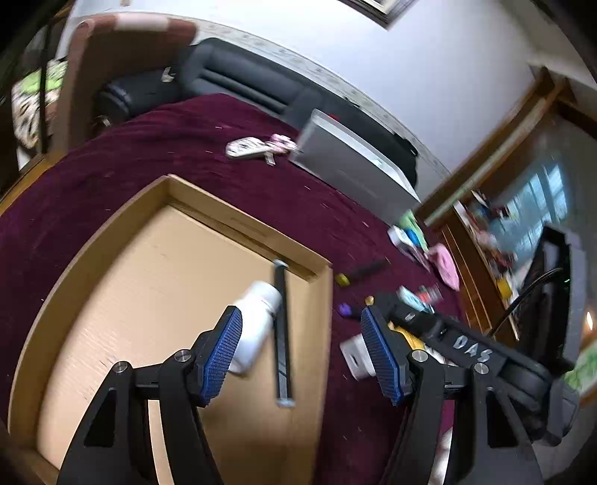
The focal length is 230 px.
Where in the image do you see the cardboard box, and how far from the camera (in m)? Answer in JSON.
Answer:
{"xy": [111, 243], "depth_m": 0.140}

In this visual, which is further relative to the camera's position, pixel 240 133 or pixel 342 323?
pixel 240 133

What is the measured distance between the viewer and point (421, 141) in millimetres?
1425

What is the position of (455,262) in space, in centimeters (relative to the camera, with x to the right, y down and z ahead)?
(88.2, 5.8, 108.0)

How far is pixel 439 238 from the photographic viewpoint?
1286 mm

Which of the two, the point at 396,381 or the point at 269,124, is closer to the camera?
the point at 396,381

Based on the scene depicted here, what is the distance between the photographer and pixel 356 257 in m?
0.36

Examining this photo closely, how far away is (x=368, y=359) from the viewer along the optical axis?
210mm

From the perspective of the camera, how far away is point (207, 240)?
21.8 centimetres

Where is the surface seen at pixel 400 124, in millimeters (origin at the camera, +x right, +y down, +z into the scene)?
(743, -941, 1364)

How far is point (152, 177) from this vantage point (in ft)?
0.72

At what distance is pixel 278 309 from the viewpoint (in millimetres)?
203

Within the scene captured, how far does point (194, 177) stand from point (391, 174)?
0.50m

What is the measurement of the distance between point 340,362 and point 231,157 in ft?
1.06

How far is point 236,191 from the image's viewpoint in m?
0.29

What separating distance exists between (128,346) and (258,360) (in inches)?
4.19

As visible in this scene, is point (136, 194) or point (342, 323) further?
point (342, 323)

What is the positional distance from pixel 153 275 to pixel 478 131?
2146 millimetres
